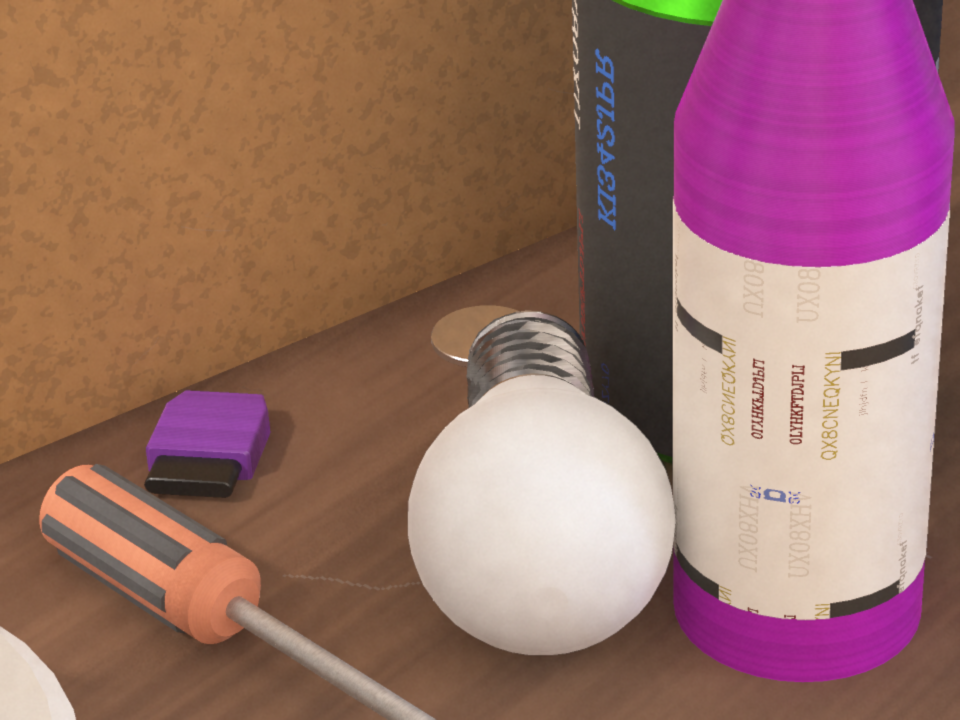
lens-to-bulb @ (539, 499) distance: 44 centimeters
depth at the plug @ (206, 443): 53 centimeters
the screwdriver @ (183, 574) distance from viewpoint: 47 centimeters
the spot at pixel (378, 201) distance to camera: 57 centimeters
the spot at pixel (319, 660) range from camera: 46 centimeters
which nearer the spot at pixel (838, 554) or the spot at pixel (198, 348): the spot at pixel (838, 554)
estimated depth of the spot at pixel (448, 357): 56 centimeters
distance between the spot at pixel (158, 32) and the screwdriver @ (183, 574): 12 centimeters
